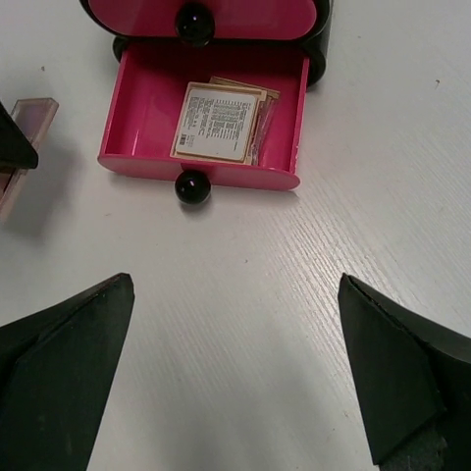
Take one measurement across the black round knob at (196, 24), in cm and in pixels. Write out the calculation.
Physical span ≈ 2.9 cm
Endpoints: (176, 24), (214, 24)
Apparent span = 214 − 176 = 38 px
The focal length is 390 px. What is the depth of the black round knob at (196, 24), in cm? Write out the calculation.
Depth = focal length × physical span ÷ apparent span = 390 × 2.9 ÷ 38 = 29.8 cm
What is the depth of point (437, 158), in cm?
33.2
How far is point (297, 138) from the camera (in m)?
0.311
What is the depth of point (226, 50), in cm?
37.0
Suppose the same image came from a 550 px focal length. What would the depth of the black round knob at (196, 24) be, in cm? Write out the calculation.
Depth = focal length × physical span ÷ apparent span = 550 × 2.9 ÷ 38 = 42.0 cm
